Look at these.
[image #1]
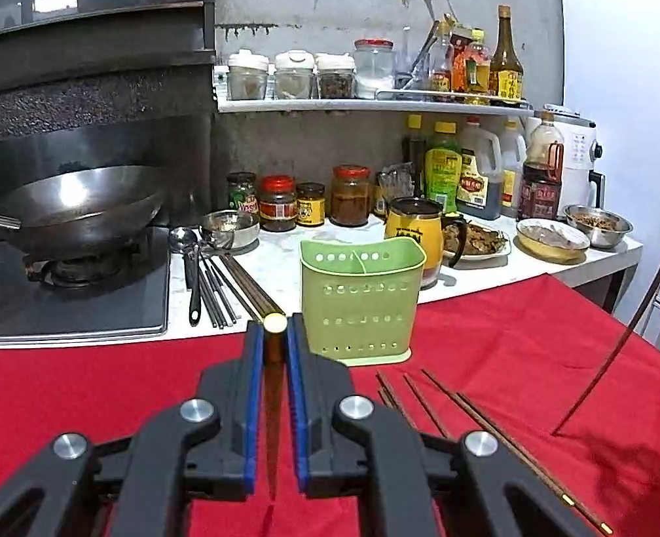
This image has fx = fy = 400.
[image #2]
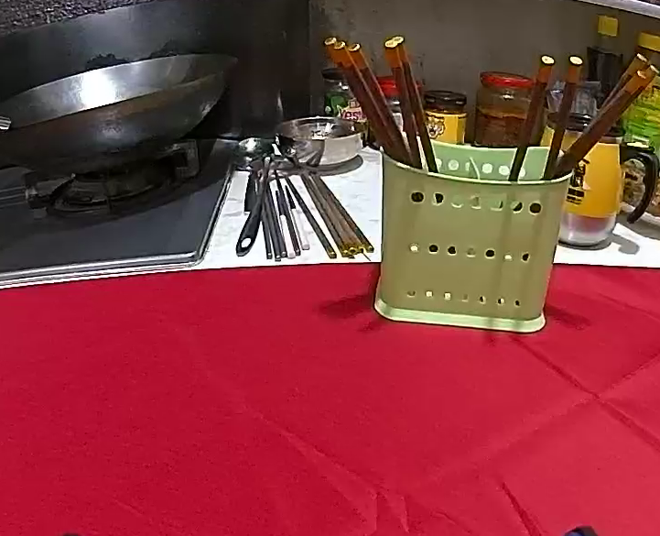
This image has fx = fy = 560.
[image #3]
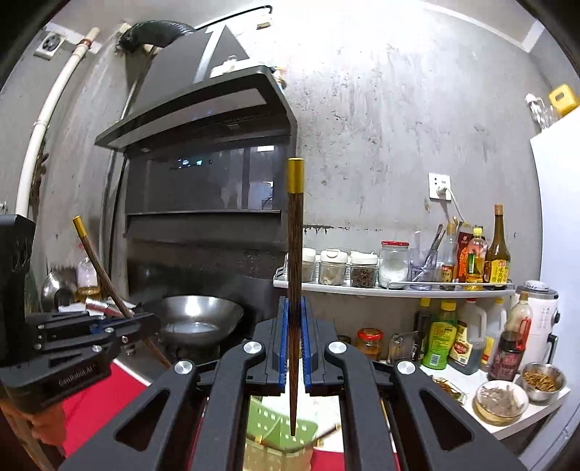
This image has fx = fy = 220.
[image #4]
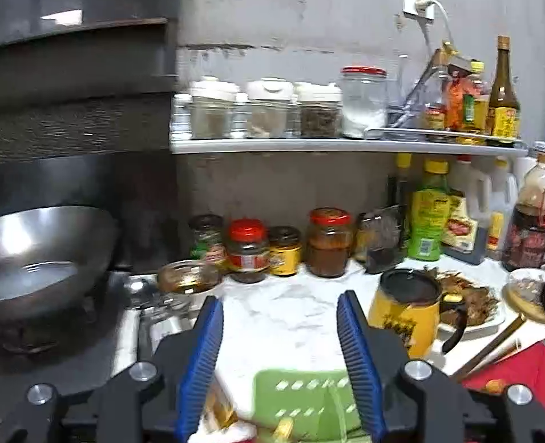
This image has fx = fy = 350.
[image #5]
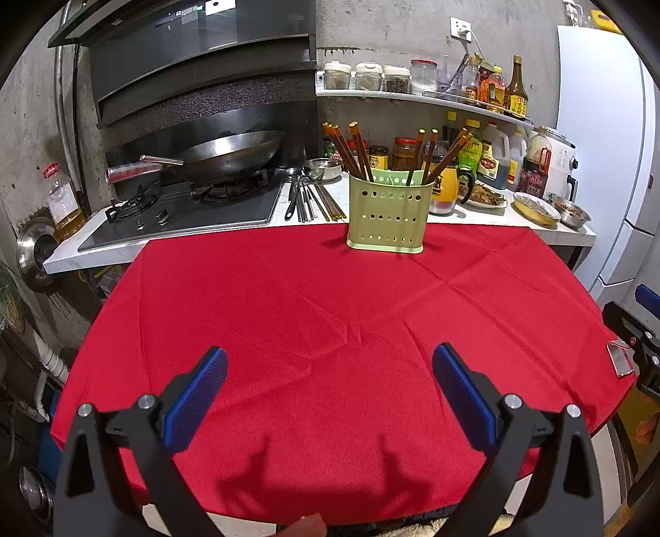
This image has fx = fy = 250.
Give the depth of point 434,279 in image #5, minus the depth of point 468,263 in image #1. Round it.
-38 cm
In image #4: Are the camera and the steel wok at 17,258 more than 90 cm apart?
no
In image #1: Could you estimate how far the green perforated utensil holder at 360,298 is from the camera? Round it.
44 cm
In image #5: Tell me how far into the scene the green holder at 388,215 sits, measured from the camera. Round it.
40 cm
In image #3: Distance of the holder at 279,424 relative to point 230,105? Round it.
80 cm
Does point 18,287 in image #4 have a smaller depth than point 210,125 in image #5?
yes
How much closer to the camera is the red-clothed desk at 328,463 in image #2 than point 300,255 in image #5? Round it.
12 cm
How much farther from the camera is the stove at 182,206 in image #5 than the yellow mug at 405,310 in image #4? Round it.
24 cm
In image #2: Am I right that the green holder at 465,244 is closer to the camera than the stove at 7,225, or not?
yes
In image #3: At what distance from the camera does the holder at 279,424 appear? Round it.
28 cm
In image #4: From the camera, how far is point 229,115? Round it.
55 cm
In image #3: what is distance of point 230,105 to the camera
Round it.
57 cm
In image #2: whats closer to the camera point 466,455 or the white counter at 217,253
point 466,455
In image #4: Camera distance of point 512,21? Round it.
70 cm
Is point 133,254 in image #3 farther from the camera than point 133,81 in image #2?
yes
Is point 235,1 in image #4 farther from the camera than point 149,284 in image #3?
no
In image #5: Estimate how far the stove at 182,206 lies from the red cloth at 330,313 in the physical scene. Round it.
58 cm
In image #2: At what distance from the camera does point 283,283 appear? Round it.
50 cm
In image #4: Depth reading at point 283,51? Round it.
62 cm
